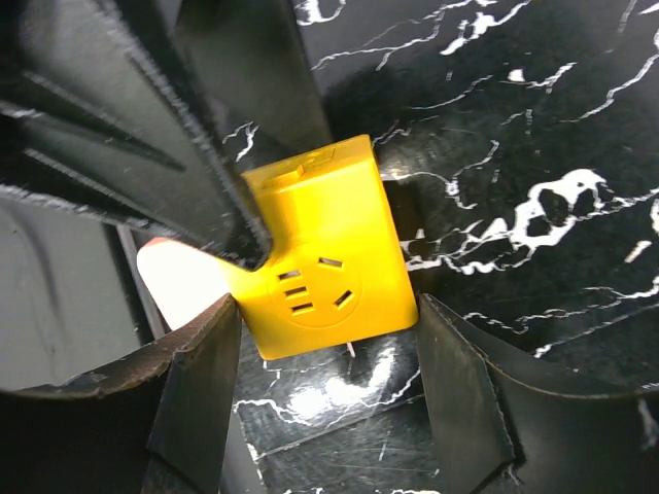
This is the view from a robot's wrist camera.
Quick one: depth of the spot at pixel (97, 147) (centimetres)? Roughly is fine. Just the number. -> 9
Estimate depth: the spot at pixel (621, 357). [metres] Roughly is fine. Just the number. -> 0.16
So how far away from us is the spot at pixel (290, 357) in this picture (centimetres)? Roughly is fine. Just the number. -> 20
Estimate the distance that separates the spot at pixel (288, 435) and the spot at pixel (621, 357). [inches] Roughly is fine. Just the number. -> 6
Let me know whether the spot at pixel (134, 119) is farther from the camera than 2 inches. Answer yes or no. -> Yes.
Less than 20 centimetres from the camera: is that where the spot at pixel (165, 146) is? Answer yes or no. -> Yes.
